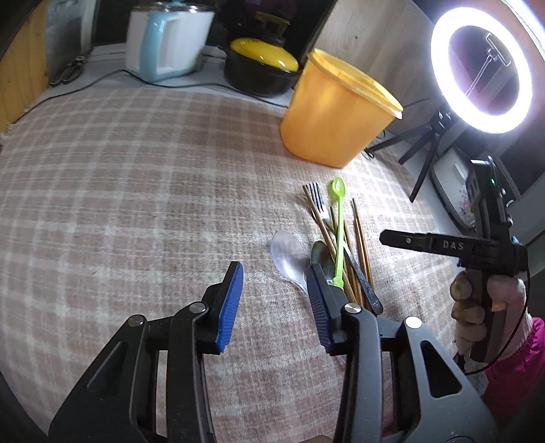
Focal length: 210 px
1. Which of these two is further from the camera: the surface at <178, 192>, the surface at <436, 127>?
surface at <436, 127>
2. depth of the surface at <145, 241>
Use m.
0.160
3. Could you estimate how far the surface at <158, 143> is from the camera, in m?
0.218
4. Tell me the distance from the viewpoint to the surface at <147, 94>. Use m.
0.258
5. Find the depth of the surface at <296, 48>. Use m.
0.460
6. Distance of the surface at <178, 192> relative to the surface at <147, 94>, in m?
0.216
